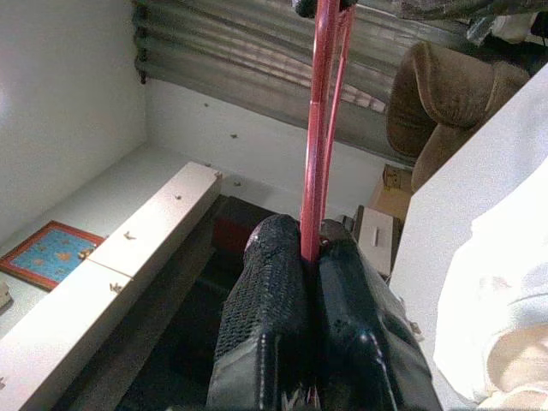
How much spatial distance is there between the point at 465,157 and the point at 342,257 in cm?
52.4

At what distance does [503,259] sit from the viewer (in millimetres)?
296

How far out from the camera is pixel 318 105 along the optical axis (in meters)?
0.06

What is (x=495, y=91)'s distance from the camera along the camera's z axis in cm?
128.7

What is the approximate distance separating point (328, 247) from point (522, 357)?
0.20m

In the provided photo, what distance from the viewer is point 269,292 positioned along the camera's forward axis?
0.06 meters

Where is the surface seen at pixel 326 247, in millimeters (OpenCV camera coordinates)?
(11, 9, 74)

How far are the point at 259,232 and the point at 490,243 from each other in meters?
0.32

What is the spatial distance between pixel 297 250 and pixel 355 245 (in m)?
0.01

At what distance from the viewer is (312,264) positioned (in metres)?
0.07

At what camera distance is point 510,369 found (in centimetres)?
21.1

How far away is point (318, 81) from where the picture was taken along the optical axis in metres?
0.06

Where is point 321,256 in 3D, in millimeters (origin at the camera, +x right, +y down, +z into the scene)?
(9, 11, 73)

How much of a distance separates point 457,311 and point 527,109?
239mm

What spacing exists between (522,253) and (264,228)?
0.895 ft

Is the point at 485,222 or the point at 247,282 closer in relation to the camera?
the point at 247,282

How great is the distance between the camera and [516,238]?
0.29m

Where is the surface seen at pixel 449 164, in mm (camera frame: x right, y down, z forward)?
(282, -67, 566)

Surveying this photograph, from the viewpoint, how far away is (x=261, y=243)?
0.08m
